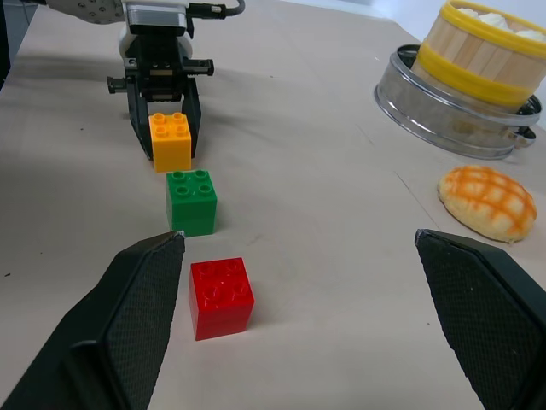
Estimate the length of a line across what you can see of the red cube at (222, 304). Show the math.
Real size ≈ 4.5 cm
Edge pixels: (217, 259), (226, 335)
Apparent size = √((226 − 217)² + (335 − 259)²) = 77 px
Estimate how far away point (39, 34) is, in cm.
40.4
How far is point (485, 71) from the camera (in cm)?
41.0
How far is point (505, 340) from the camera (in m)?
0.065
